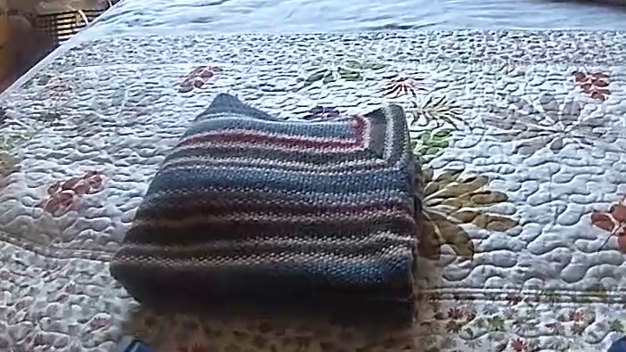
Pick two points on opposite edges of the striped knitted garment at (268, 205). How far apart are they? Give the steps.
True size: about 23.7 cm
Opposite edges: (143, 197), (420, 215)
Size in pixels = sqrt((420 - 143)^2 + (215 - 197)^2) = 278 px
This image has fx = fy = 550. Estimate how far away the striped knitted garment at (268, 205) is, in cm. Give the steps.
Depth = focal length * true size / size in pixels = 550 * 23.7 / 278 = 46.9 cm
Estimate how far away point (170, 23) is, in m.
1.189
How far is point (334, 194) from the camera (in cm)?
44.8
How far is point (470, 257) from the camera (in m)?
0.469
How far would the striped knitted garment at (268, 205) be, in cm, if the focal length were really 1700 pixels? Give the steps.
Depth = focal length * true size / size in pixels = 1700 * 23.7 / 278 = 144.9 cm
